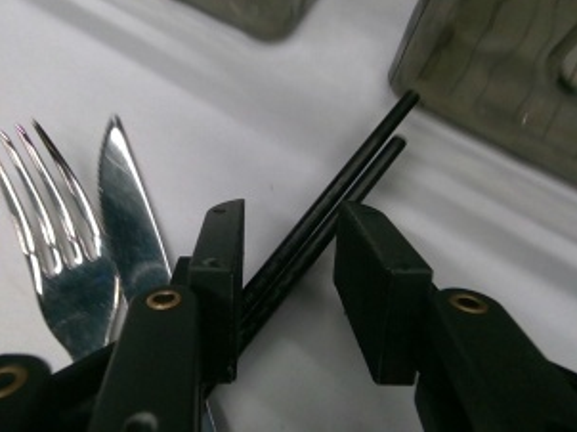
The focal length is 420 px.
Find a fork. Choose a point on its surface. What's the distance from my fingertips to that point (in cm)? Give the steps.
Where the fingertips would meet: pixel (282, 226), depth ≈ 11.2 cm
Fork: pixel (73, 274), depth ≈ 11.8 cm
Forward = object depth - fingertip depth = 11.8 - 11.2 = 0.6 cm
Right of the fingertips ≈ -5.9 cm
Down from the fingertips ≈ 1.4 cm
Straight-line distance = sqrt(forward^2 + right^2 + down^2) = sqrt(0.6^2 + (-5.9)^2 + 1.4^2) = 6.1 cm
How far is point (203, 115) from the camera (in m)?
0.137
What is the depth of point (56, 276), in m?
0.119
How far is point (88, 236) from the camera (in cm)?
12.2
